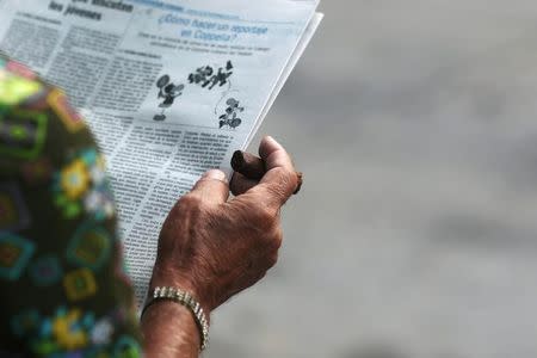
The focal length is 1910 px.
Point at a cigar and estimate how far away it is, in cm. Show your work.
Pixel: (255, 167)
Edges: (232, 159), (301, 184)
Span in the image = √((301 - 232)² + (184 - 159)²) = 73 px
Physical span ≈ 5.8 cm
Distance = focal length · physical span / span in the image = 1910 · 5.8 / 73 = 151.8 cm
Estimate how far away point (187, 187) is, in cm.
148.6
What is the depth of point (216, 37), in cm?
154.1
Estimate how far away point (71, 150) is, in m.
1.050
